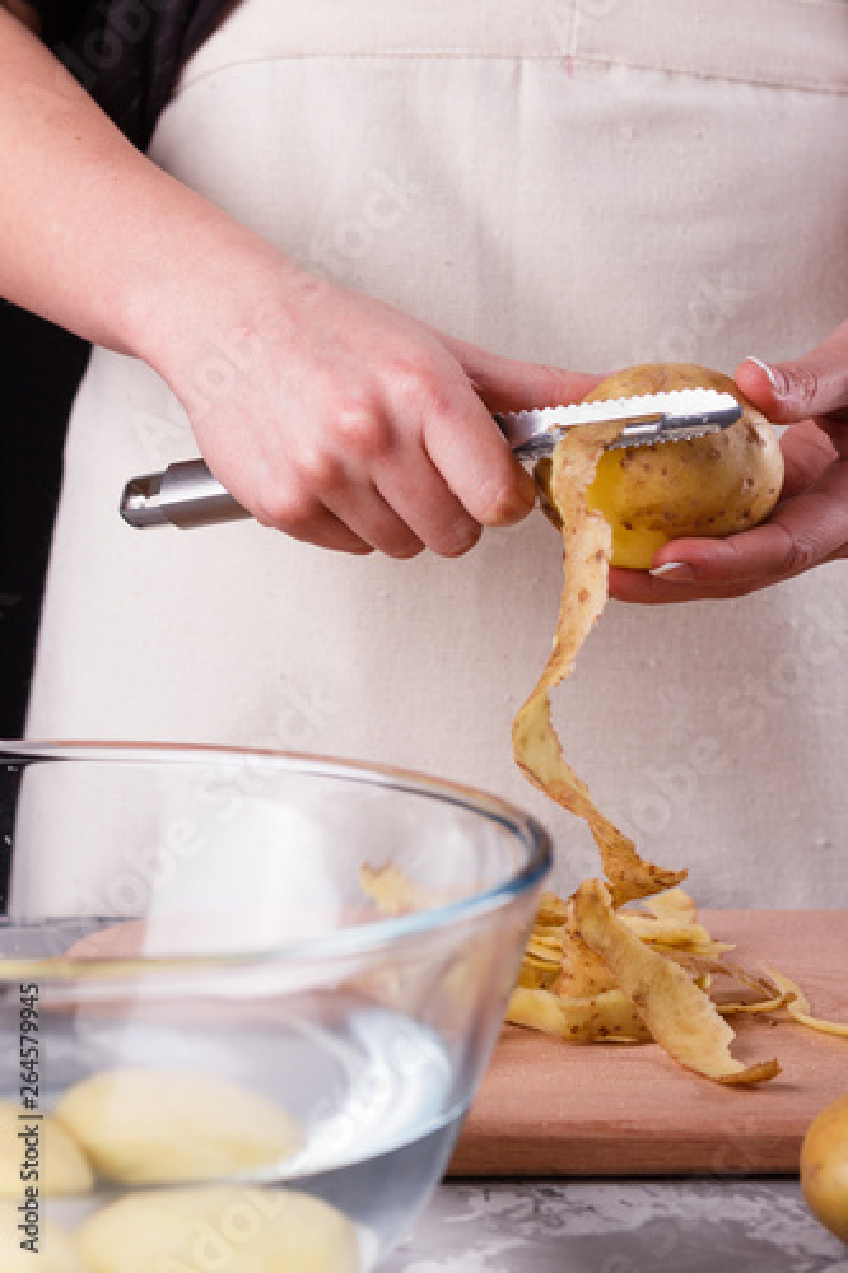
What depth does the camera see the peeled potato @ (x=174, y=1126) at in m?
0.632

